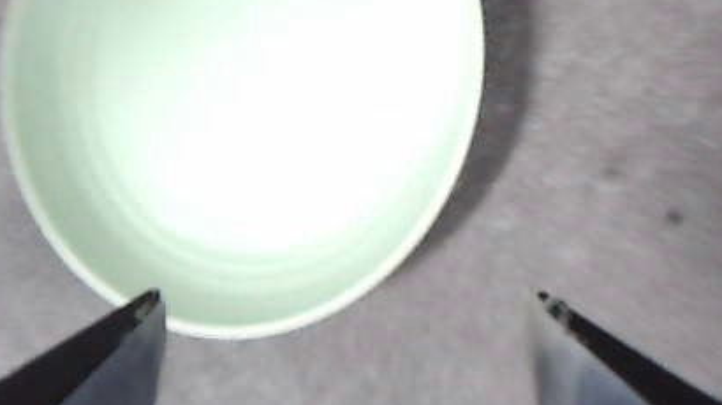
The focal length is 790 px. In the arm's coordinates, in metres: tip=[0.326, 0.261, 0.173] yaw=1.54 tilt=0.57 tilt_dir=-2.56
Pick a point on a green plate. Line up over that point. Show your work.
Green plate: pixel (242, 50)
Where the gripper would land: (506, 267)
Offset right in the image ≈ -0.106 m
Offset up in the image ≈ 0.084 m
Image right, in the arm's axes = (cos(yaw), sin(yaw)) = (cos(1.54), sin(1.54)) = (0.031, 1.000)
Image up, in the arm's axes = (-sin(yaw), cos(yaw)) = (-1.000, 0.031)
Move = offset right * image right + offset up * image up = -0.106 * (0.031, 1.000) + 0.084 * (-1.000, 0.031) = (-0.087, -0.103) m
Goal = tip + move = (0.326, 0.261) + (-0.087, -0.103) = (0.239, 0.158) m
Distance to move = sqrt((-0.087)^2 + (-0.103)^2) = 0.135 m
Already lined up (within 0.02 m)? 0.135 >= 0.02, so no
